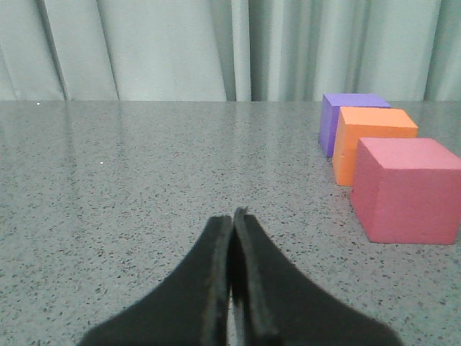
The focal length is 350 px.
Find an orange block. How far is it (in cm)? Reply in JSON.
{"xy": [359, 122], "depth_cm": 31.7}
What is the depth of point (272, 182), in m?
0.343
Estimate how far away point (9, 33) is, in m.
0.598
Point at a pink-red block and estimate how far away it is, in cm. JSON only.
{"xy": [405, 196], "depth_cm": 23.7}
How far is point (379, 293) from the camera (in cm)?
21.1
